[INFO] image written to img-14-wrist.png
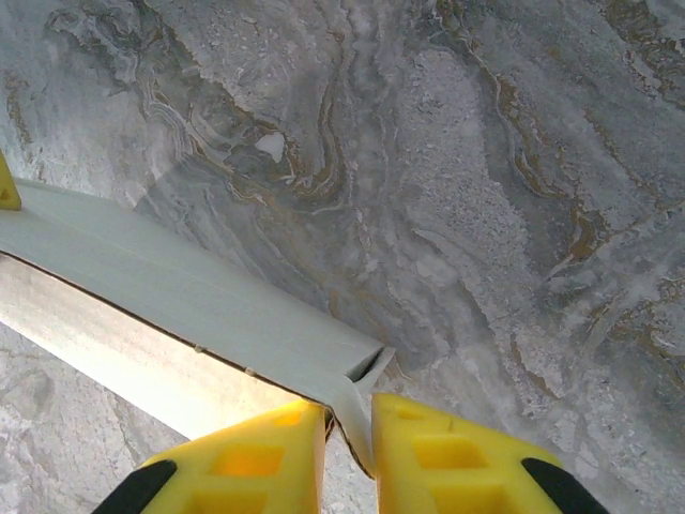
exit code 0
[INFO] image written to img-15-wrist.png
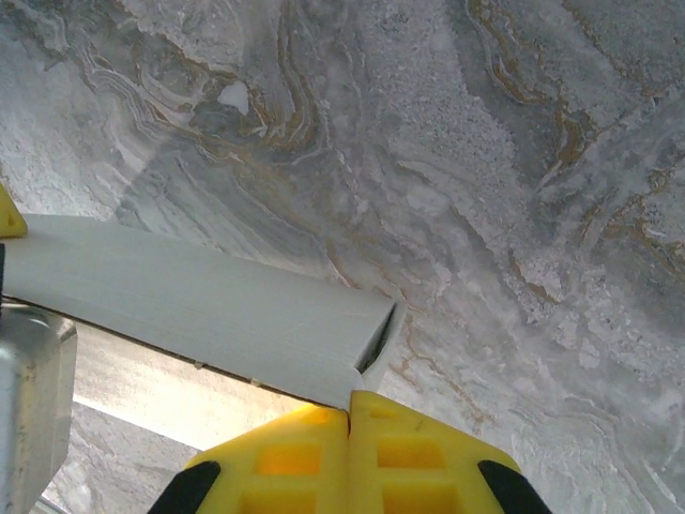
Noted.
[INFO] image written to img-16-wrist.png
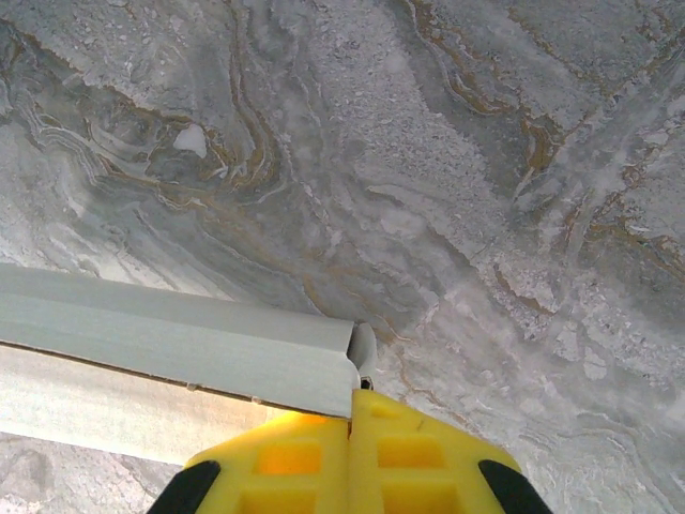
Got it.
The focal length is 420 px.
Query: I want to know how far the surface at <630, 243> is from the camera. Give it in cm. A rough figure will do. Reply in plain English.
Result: The camera is 22 centimeters from the surface at <630, 243>.
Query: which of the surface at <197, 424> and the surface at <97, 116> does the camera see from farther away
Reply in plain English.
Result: The surface at <97, 116> is the more distant one.
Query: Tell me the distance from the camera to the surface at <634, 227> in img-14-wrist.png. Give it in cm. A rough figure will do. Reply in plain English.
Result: Approximately 23 centimeters.
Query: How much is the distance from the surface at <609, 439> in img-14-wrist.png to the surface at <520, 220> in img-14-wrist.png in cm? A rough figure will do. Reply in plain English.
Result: The distance is about 12 centimeters.
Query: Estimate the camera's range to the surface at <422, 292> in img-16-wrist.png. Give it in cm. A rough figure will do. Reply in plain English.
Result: It's roughly 23 centimeters from the lens.
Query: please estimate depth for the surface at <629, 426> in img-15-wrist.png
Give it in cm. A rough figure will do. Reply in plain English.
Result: Looks like 23 centimeters.
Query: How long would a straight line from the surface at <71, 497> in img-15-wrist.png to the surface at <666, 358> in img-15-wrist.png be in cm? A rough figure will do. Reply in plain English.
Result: Best guess: 37 centimeters.
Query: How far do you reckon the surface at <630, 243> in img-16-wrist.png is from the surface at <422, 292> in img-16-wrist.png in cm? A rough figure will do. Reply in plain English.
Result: roughly 11 centimeters
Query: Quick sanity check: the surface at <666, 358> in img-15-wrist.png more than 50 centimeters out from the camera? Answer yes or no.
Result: No
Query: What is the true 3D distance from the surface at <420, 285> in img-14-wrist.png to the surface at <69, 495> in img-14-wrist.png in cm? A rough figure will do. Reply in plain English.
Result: ~24 centimeters
